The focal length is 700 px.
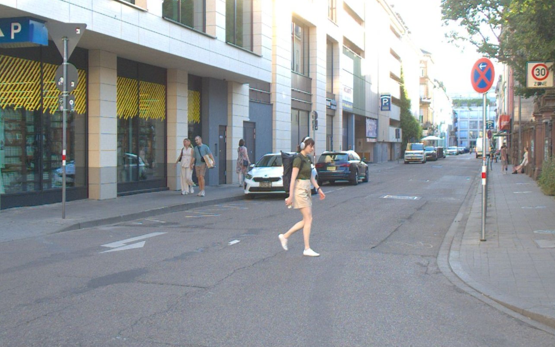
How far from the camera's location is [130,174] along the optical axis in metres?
25.8

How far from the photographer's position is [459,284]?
8.97 metres

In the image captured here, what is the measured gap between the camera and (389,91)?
7209 centimetres

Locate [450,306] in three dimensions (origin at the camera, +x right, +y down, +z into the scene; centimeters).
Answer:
(187, 136, 769)

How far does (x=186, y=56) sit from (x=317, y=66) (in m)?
22.0

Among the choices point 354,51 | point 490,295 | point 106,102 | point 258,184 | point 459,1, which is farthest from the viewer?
point 354,51

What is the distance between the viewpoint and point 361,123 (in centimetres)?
6499

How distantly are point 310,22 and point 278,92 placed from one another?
7.49 m

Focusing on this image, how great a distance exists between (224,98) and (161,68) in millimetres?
5644

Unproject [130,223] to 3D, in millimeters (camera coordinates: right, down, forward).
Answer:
(-3232, 1044, 15341)

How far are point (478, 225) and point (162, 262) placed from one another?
7.34m

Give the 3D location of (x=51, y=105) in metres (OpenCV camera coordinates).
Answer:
(-5.47, -1.58, 16.70)

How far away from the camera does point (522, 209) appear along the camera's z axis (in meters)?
18.0

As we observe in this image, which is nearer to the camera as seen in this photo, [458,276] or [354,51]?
[458,276]

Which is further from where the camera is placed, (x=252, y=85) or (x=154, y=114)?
(x=252, y=85)

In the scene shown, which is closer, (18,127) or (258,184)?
(258,184)

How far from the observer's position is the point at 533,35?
15601 millimetres

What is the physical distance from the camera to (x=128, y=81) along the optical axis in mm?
20357

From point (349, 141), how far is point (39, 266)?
45.9m

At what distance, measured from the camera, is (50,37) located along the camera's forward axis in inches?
552

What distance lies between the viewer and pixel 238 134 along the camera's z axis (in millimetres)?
27951

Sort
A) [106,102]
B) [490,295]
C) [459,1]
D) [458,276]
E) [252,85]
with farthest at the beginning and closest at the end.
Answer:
[459,1] → [252,85] → [106,102] → [458,276] → [490,295]

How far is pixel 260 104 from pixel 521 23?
16.9 m
